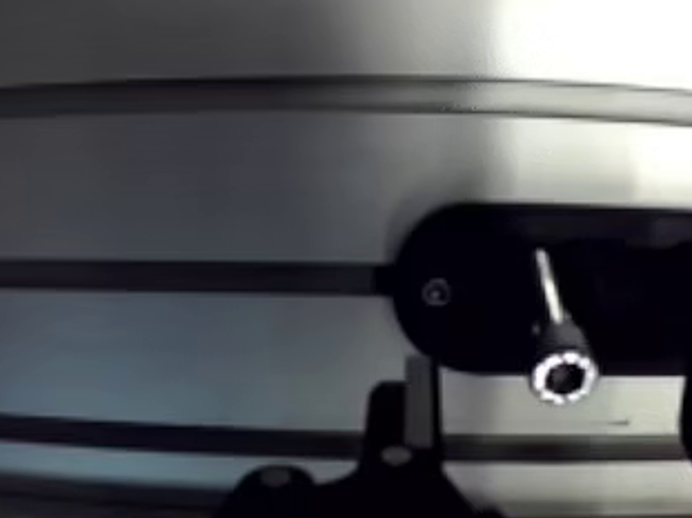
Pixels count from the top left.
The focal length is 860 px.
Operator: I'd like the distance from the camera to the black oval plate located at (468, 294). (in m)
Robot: About 0.218m
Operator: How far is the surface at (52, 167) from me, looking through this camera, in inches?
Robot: About 9.1in
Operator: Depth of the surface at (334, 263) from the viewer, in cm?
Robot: About 23.3cm
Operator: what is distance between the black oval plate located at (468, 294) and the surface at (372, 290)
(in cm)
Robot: About 2.9cm
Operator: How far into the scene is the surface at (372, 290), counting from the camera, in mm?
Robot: About 235mm
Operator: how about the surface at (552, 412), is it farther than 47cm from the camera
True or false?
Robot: False
